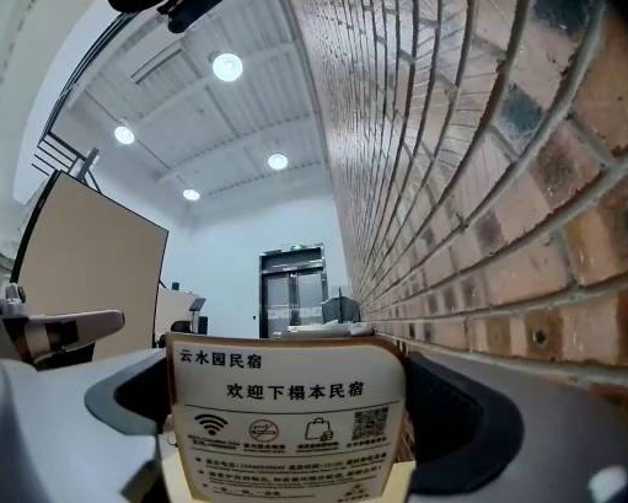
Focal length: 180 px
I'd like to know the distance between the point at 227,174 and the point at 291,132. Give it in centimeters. approximately 267.6 centimeters
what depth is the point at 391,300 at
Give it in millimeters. approximately 689 millimeters
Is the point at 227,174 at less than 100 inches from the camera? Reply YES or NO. NO
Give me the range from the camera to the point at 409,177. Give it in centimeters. approximately 38.9 centimeters
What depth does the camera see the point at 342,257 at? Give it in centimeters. approximately 506.8 centimeters
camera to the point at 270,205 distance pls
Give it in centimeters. approximately 607.3 centimeters
